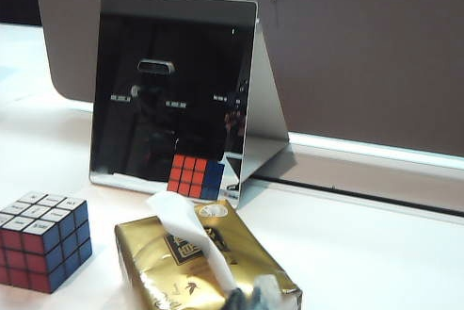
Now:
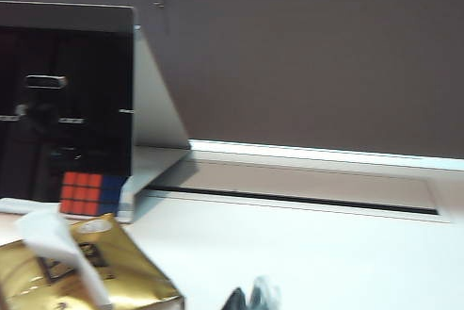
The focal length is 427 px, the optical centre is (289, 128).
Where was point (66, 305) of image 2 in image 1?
[195, 286]
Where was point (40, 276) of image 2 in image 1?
[168, 254]
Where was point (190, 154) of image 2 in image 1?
[288, 146]
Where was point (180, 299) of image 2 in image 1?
[297, 292]
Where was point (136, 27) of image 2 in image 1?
[256, 21]
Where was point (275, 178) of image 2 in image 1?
[374, 178]
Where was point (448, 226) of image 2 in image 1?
out of view
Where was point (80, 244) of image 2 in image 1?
[204, 227]
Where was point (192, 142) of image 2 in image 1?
[290, 135]
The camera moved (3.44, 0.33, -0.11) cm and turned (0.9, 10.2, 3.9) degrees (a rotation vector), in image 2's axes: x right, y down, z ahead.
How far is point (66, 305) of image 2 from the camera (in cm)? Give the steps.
Match in image 1: (195, 286)
Lens distortion: small
Without the rotation = (195, 286) rotated by (-0.9, -10.2, -3.9) degrees = (123, 312)
Disparity in x = 123 − 66 = 57 px
Pixels from centre = 123 − 289 = -166 px
Depth = (focal length × move right − pixels from centre × move ahead) ÷ disparity = (427 × 3.44 − (-166) × (-0.11)) ÷ 57 = (1468.88 − 18.26) ÷ 57 = 1450.62 ÷ 57 = 25.4 cm
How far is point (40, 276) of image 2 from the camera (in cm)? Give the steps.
Match in image 1: (168, 254)
Lens distortion: small
Without the rotation = (168, 254) rotated by (-0.9, -10.2, -3.9) degrees = (90, 282)
Disparity in x = 90 − 40 = 50 px
Pixels from centre = 90 − 289 = -199 px
Depth = (focal length × move right − pixels from centre × move ahead) ÷ disparity = (427 × 3.44 − (-199) × (-0.11)) ÷ 50 = (1468.88 − 21.89) ÷ 50 = 1446.99 ÷ 50 = 28.9 cm
